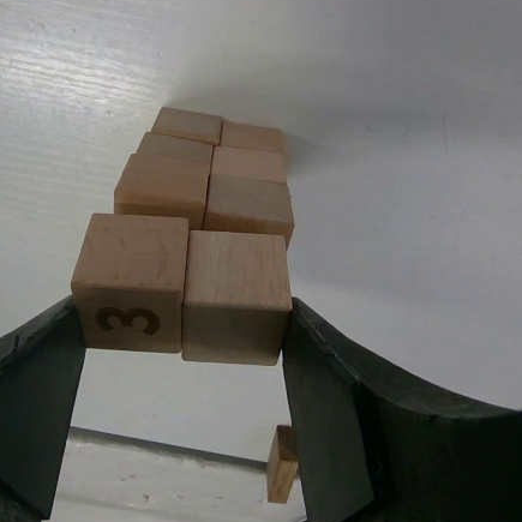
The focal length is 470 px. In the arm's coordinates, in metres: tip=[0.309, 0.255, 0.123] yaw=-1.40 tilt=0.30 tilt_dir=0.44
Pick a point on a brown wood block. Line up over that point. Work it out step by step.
Brown wood block: pixel (243, 205)
Going straight down, the gripper lands at: (183, 307)
Offset right in the picture ≈ 0.017 m
Offset up in the picture ≈ 0.021 m
Picture right, in the arm's axes = (cos(yaw), sin(yaw)) = (cos(-1.40), sin(-1.40)) = (0.170, -0.985)
Picture up, in the arm's axes = (-sin(yaw), cos(yaw)) = (0.985, 0.170)
Move = offset right × picture right + offset up × picture up = 0.017 × (0.170, -0.985) + 0.021 × (0.985, 0.170) = (0.024, -0.013) m
Target = tip + move = (0.309, 0.255) + (0.024, -0.013) = (0.333, 0.242) m
Distance to move = √(0.024² + (-0.013)²) = 0.027 m
Already lined up (within 0.02 m)? 0.027 ≥ 0.02, so no
